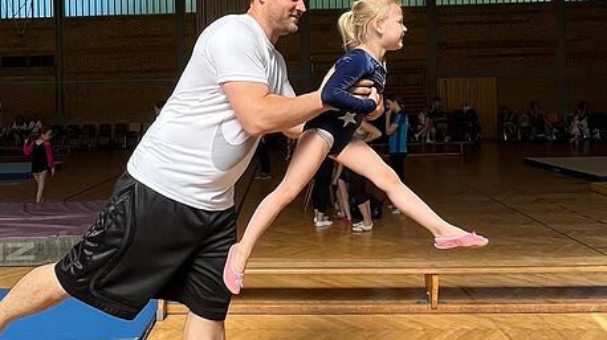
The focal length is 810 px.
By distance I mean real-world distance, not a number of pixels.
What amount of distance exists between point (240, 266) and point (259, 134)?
1.44 ft

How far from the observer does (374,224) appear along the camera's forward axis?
8481 millimetres

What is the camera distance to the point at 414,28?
23223 millimetres

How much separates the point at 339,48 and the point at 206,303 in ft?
68.1

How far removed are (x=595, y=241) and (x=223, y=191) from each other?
5.31 meters

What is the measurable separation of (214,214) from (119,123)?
2185cm

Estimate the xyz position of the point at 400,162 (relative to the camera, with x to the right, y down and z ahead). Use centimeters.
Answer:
(115, -9, 968)

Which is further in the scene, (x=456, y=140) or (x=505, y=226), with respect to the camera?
(x=456, y=140)

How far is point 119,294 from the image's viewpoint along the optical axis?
2.40m

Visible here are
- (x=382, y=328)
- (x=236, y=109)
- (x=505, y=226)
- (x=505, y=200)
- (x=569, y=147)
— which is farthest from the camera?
(x=569, y=147)

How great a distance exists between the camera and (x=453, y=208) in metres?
9.63

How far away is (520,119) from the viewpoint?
2314cm

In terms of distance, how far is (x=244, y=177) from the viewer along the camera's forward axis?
46.4ft

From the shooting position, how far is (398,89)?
2319 cm

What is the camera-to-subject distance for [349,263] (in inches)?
196

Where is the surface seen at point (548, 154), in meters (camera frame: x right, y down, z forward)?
(5.37, -0.34, 18.13)

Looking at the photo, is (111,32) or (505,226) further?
(111,32)

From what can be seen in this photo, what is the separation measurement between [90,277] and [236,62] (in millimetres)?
773

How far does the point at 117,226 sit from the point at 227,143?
1.35 feet

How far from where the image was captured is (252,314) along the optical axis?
498 centimetres

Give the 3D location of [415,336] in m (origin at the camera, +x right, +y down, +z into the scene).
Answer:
(0.61, 0.91, 4.45)

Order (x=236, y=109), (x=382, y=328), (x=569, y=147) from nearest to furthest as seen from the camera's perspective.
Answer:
(x=236, y=109)
(x=382, y=328)
(x=569, y=147)

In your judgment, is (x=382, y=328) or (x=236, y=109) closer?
(x=236, y=109)
